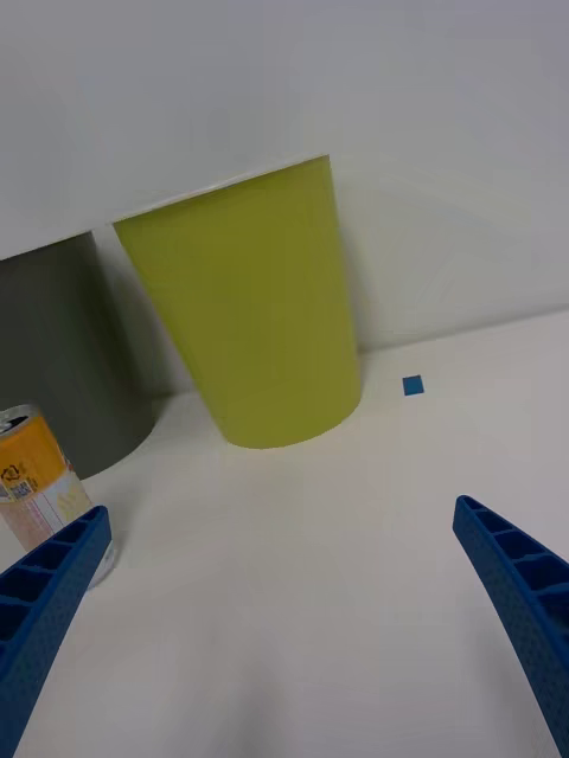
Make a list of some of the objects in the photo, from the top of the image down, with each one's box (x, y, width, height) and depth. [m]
- yellow-green bin: [115, 158, 245, 290], 0.356 m
- dark gray bin: [0, 233, 153, 245], 0.436 m
- small blue square: [403, 374, 21, 22], 0.468 m
- orange beverage can: [0, 405, 92, 147], 0.300 m

